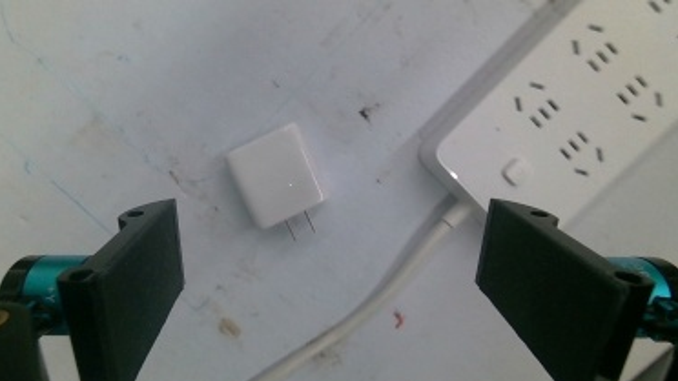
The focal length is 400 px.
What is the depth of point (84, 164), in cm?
25.0
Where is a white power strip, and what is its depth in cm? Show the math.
Pixel: (578, 110)
Opposite edges: (510, 40), (632, 163)
Size in pixels = sqrt((632 - 510)^2 + (163 - 40)^2) = 173 px
Actual size ≈ 9.9 cm
Depth = focal length * actual size / size in pixels = 400 * 9.9 / 173 = 22.9 cm
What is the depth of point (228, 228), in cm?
25.5
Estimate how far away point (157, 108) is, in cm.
24.5
